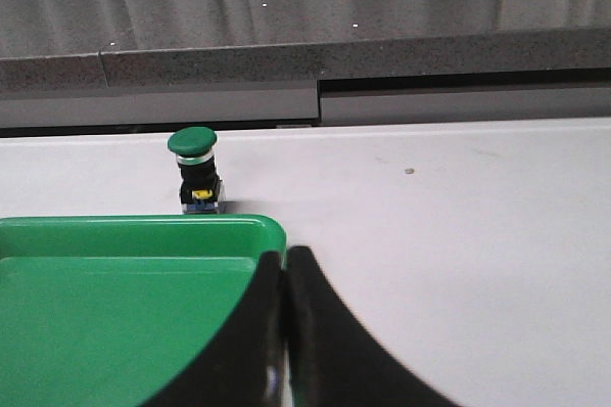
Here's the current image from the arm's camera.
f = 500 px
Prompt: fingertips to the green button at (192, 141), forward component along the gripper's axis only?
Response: Around 26.6 cm forward.

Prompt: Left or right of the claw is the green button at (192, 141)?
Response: Left, that's it.

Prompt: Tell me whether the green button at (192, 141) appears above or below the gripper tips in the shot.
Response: In the shot, the green button at (192, 141) is above the gripper tips.

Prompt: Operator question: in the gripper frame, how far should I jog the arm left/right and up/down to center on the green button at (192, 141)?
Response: Move the gripper 7.3 cm left and 5.9 cm down.

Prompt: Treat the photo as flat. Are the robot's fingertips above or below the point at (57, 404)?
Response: The robot's fingertips appear above the point at (57, 404) in the photo.

